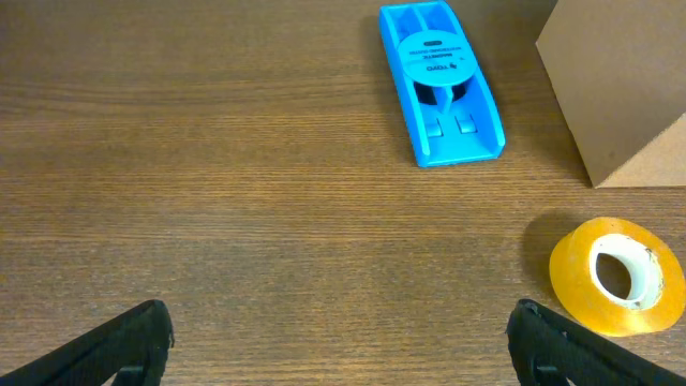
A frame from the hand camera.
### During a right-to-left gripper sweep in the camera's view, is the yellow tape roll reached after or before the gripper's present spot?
before

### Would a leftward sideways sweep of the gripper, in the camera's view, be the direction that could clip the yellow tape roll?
no

